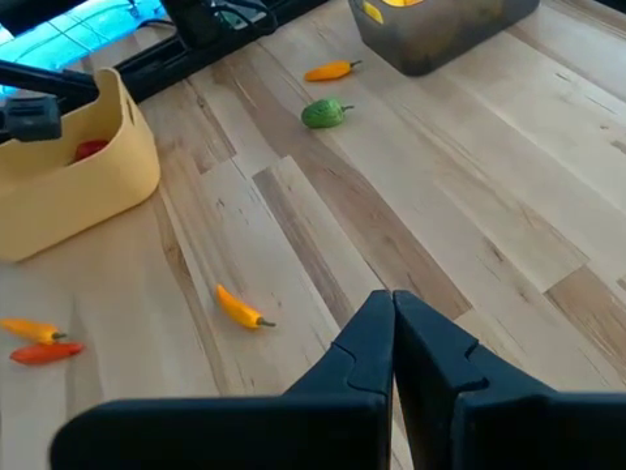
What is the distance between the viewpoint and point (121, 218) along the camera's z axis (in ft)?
1.469

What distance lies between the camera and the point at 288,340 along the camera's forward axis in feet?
1.045

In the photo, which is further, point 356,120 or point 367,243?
point 356,120

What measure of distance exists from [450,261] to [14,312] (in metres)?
0.395

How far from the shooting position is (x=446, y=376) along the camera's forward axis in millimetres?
62

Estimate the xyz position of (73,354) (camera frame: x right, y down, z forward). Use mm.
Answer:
(-197, 99, 371)

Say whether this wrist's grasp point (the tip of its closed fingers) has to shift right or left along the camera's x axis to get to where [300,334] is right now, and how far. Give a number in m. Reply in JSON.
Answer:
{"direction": "left", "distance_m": 0.031}

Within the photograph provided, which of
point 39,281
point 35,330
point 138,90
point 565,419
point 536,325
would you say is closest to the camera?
point 565,419

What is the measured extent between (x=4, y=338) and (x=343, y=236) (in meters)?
0.316

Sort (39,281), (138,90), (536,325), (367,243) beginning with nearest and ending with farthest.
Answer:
1. (536,325)
2. (367,243)
3. (39,281)
4. (138,90)

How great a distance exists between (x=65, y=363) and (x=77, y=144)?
253 mm

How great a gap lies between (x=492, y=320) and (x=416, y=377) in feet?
0.751

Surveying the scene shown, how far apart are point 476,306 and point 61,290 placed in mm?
370

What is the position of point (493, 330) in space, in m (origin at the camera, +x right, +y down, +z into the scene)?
(0.123, 0.065, 0.275)

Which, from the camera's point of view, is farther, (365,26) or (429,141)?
(365,26)

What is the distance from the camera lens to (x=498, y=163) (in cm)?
34.6

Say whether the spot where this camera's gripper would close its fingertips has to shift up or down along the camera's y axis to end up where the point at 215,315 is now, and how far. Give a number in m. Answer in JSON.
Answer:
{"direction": "down", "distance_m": 0.046}

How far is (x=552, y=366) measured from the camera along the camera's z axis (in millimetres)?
253

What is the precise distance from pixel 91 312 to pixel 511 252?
356 millimetres

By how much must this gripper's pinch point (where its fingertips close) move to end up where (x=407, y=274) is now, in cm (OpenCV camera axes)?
(5.0, 1.1, 21.0)

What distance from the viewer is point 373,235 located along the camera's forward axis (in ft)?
1.136

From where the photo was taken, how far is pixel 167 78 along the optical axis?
0.552 metres

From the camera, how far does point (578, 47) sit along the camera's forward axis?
39.1 centimetres

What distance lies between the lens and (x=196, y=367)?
330mm

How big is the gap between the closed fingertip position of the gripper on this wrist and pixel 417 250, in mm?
227

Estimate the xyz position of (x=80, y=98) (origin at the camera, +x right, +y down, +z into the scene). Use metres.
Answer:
(-0.264, -0.156, 0.512)
